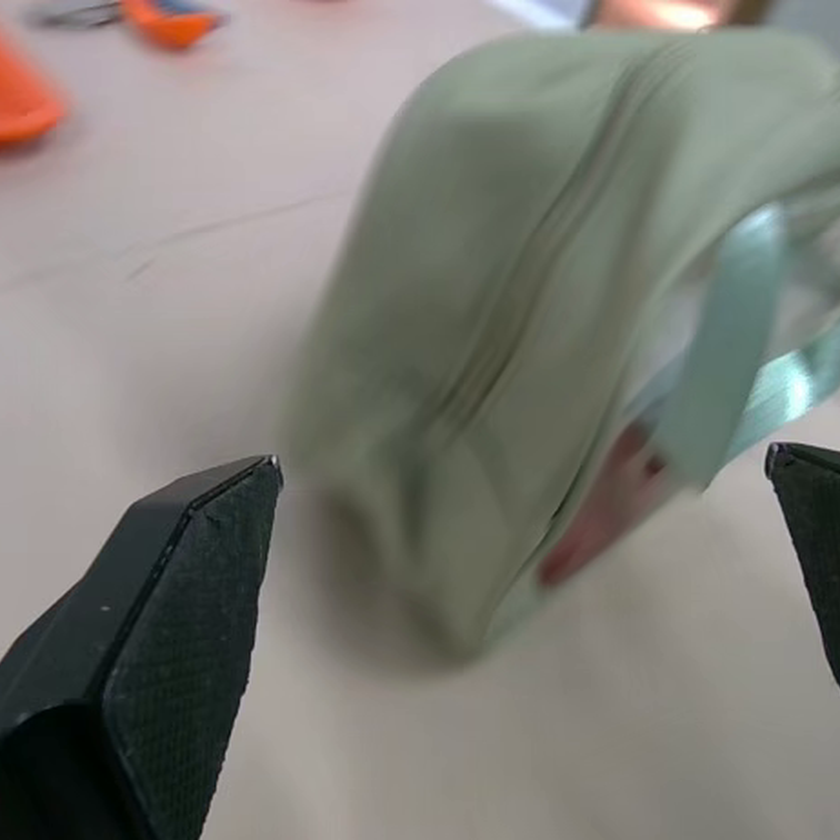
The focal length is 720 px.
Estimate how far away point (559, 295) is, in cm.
16.7
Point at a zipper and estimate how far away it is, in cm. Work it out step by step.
Location: (506, 326)
Edge pixels: (453, 421), (655, 57)
Apparent size = sqrt((655 - 453)^2 + (421 - 57)^2) = 416 px
Physical size: about 10.0 cm
Depth = focal length * physical size / apparent size = 720 * 10.0 / 416 = 17.3 cm
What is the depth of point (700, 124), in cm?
15.3
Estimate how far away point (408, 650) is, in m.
0.21
